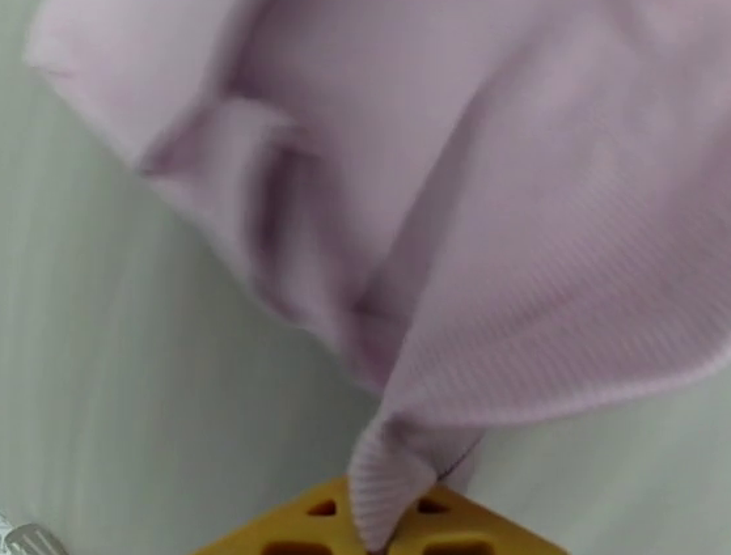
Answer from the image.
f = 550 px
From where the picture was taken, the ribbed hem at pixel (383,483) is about 7.5cm away.
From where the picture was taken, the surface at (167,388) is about 23.6cm away.
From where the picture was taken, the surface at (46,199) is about 26.5cm away.
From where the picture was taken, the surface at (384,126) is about 16.3cm away.
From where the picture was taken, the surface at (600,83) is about 12.6cm away.
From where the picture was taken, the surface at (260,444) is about 21.6cm away.
